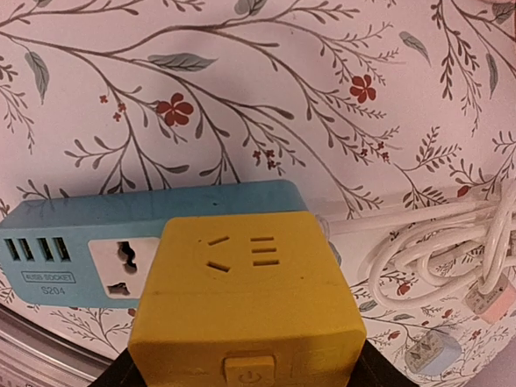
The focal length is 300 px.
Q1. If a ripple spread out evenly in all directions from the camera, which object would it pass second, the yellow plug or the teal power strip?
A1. The teal power strip

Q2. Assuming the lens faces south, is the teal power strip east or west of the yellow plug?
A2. East

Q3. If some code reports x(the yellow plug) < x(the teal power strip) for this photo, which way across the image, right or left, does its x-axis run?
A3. Left

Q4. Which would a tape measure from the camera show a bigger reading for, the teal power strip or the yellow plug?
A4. The teal power strip

